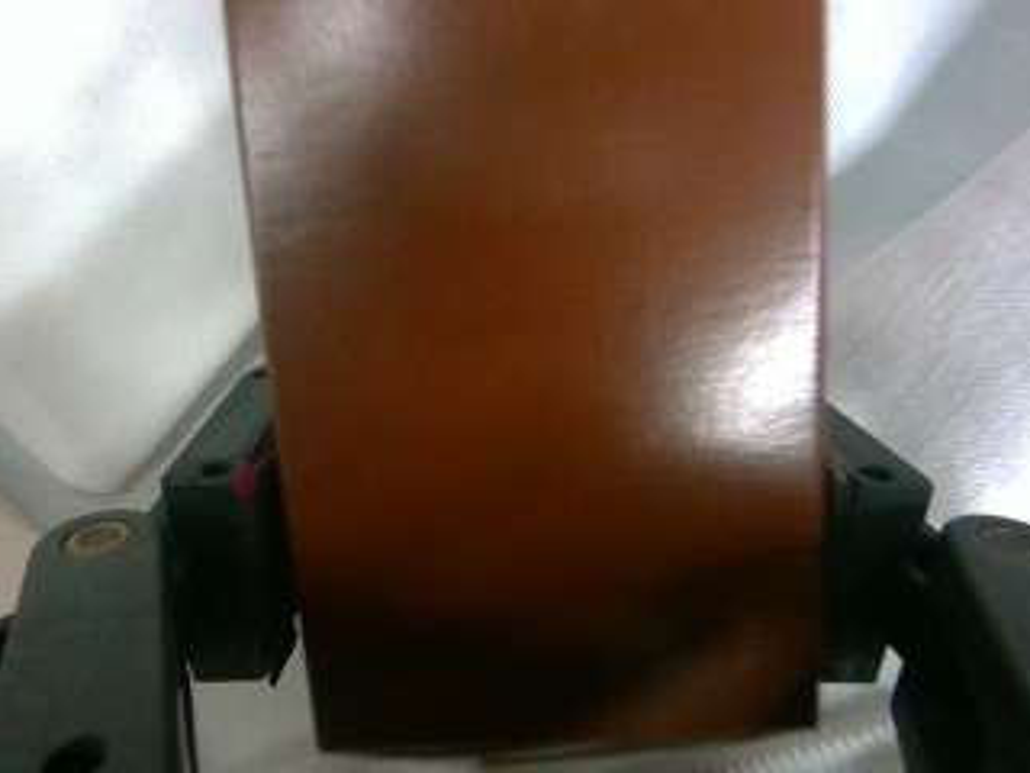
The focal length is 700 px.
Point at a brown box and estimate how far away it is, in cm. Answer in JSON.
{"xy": [539, 359], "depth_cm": 6.7}
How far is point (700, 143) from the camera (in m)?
0.074
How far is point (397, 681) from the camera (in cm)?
7.3
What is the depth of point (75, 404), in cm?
13.7
